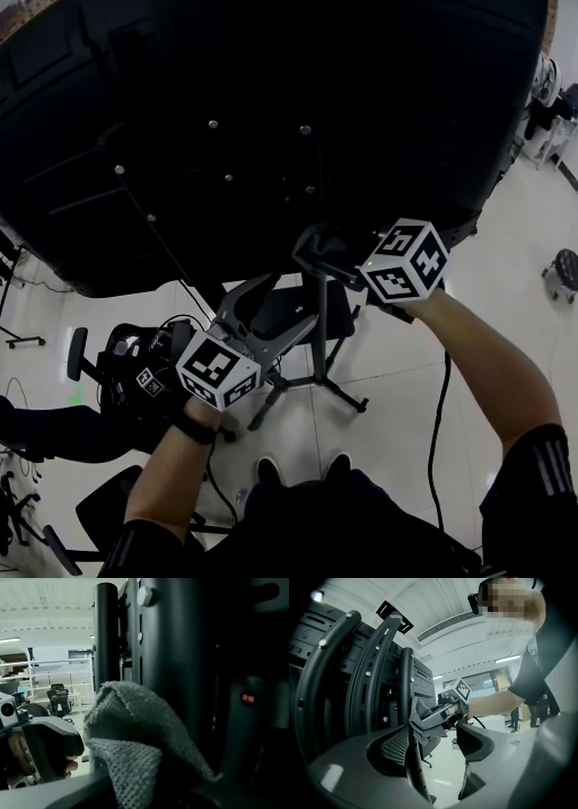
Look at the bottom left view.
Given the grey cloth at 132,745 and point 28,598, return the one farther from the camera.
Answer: point 28,598
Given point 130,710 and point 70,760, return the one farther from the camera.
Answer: point 70,760
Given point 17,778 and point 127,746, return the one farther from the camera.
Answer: point 17,778
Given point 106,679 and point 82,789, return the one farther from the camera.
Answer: point 106,679
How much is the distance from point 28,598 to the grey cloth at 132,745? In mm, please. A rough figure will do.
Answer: 3598
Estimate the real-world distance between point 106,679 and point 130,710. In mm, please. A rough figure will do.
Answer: 201
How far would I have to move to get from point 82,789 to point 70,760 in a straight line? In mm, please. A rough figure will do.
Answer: 142
